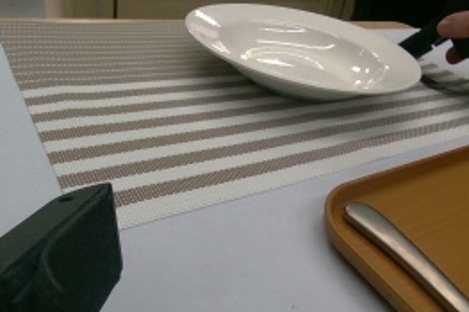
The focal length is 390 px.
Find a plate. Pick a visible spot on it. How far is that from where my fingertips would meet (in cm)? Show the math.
Where the fingertips would meet: at (301, 197), depth ≈ 11.2 cm
Plate: at (311, 56), depth ≈ 40.3 cm
Ahead = object depth − fingertip depth = 40.3 − 11.2 = 29.1 cm
Right of the fingertips ≈ 3.6 cm
Down from the fingertips ≈ -14.2 cm
Total distance = √(ahead² + right² + down²) = √(29.1² + 3.6² + (-14.2)²) = 32.6 cm
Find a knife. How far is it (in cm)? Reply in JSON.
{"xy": [366, 218], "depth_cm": 20.2}
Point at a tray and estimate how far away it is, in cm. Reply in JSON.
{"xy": [441, 195], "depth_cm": 24.6}
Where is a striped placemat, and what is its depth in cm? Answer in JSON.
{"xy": [156, 123], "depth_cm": 25.6}
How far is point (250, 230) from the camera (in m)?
0.194
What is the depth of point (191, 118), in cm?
27.0
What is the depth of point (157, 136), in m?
0.245
